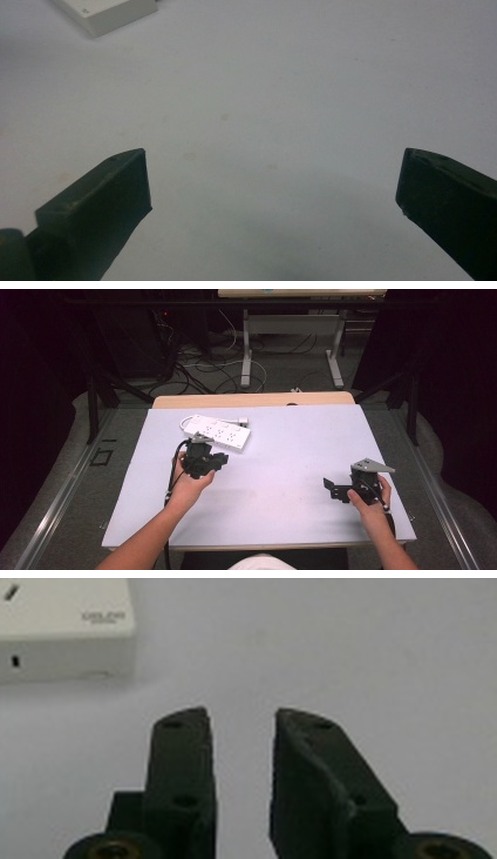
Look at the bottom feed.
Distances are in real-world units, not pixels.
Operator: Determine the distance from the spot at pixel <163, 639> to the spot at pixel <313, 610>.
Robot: approximately 6.9 centimeters
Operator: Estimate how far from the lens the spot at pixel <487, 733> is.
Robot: approximately 25.8 centimeters
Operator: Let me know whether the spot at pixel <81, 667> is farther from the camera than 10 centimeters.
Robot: yes
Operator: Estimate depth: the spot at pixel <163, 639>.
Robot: approximately 24.3 centimeters
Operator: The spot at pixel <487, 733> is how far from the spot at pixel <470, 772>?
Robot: approximately 2.3 centimeters
